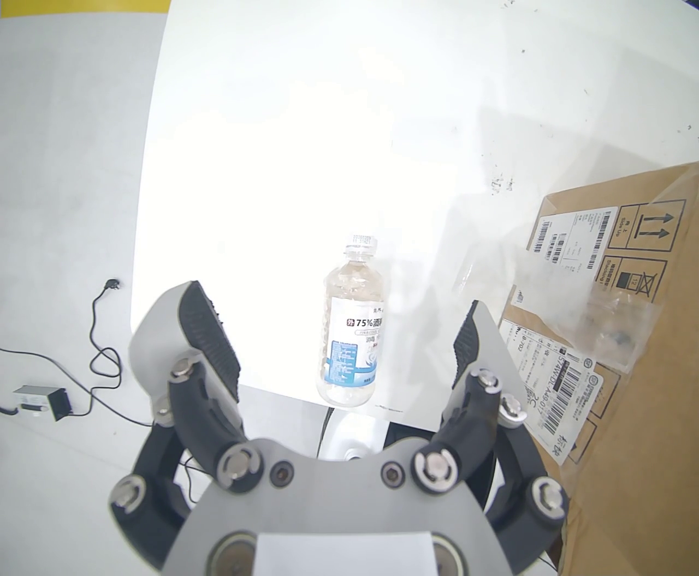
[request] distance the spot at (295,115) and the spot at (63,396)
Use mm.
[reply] 1608
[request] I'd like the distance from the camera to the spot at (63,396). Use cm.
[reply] 109.2
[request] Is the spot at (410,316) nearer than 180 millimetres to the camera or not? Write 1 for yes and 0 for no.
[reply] 0
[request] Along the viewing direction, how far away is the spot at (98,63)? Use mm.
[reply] 867
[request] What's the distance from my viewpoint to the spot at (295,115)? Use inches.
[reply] 11.2
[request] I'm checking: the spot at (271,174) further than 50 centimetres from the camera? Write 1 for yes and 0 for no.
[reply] 0
